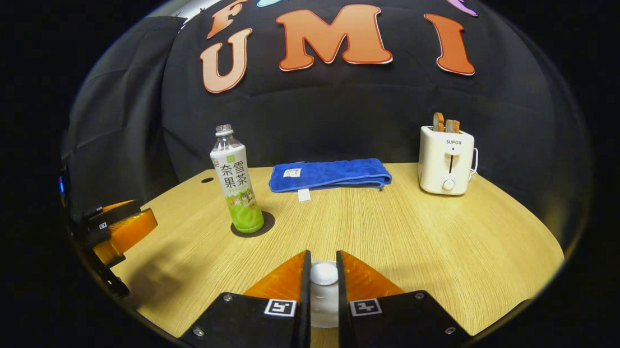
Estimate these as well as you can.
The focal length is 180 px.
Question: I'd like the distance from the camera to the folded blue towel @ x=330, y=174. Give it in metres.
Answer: I'd estimate 0.519 metres.

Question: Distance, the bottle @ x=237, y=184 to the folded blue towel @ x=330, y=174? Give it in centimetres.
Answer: About 29.9 centimetres, straight-line.

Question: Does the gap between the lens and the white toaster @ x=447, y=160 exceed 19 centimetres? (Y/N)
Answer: Y

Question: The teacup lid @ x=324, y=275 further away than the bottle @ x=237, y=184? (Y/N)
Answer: N

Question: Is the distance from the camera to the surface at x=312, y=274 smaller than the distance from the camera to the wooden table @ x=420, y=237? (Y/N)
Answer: Y

